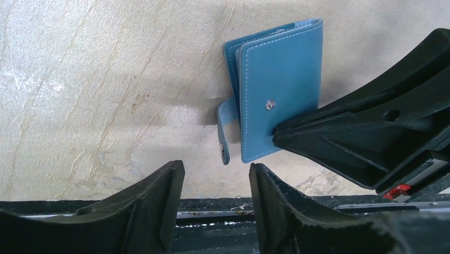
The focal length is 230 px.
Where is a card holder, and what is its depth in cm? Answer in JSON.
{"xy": [274, 56], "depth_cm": 15.2}
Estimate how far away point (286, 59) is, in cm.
15.8
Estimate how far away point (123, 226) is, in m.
0.06
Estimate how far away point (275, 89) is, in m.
0.17
